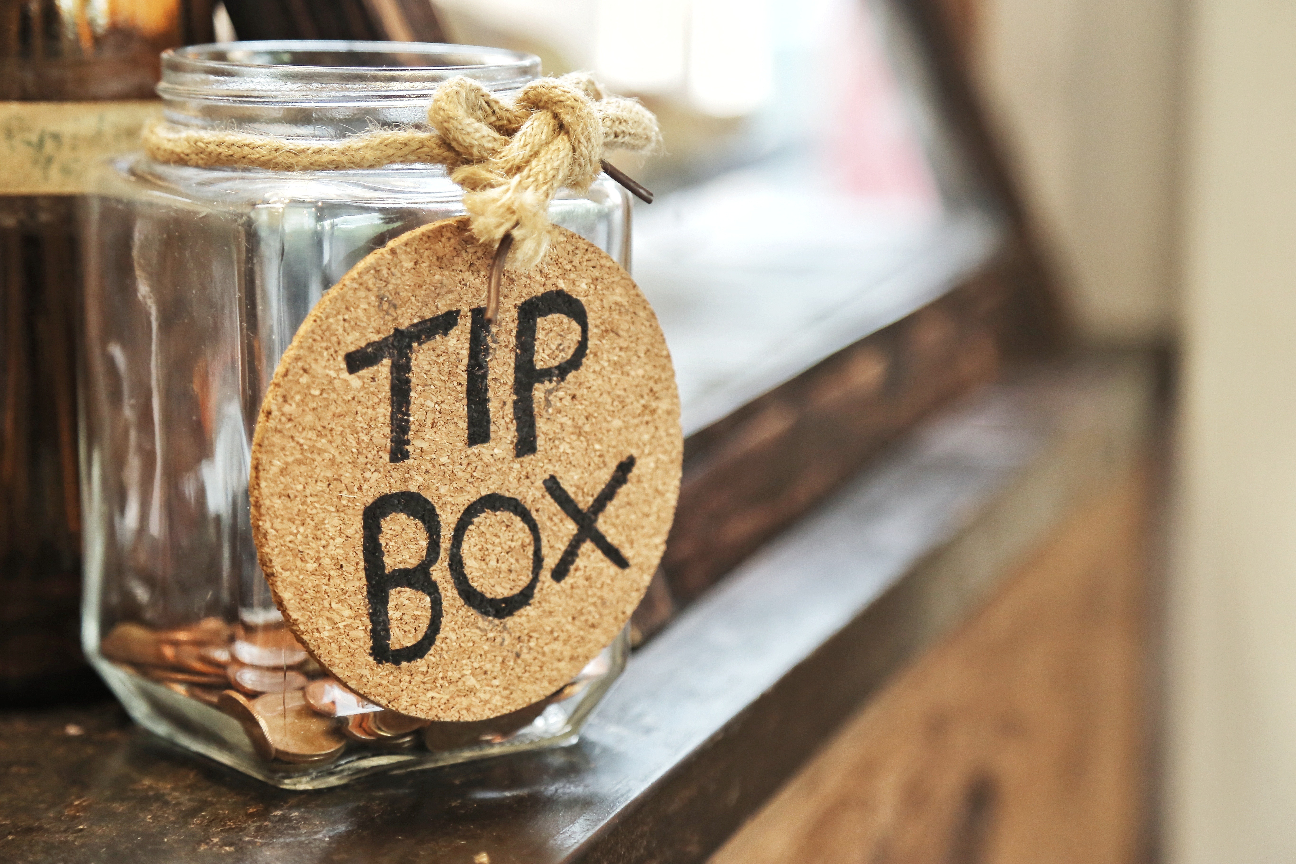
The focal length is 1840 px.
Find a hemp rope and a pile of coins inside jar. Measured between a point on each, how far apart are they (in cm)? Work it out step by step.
Hemp rope: pixel (459, 143), depth ≈ 35.8 cm
Pile of coins inside jar: pixel (294, 692), depth ≈ 37.3 cm
Difference across the image ≈ 11.4 cm
Depth difference = 37.3 - 35.8 = 1.5 cm
Total distance = √(difference across the image² + depth difference²) = √(11.4² + 1.5²) = 11.5 cm
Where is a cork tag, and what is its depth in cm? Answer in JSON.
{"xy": [468, 474], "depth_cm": 36.8}
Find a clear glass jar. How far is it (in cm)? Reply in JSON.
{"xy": [211, 385], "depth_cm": 37.5}
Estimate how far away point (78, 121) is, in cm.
41.9
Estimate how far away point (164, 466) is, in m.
0.39
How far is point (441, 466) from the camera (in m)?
0.36
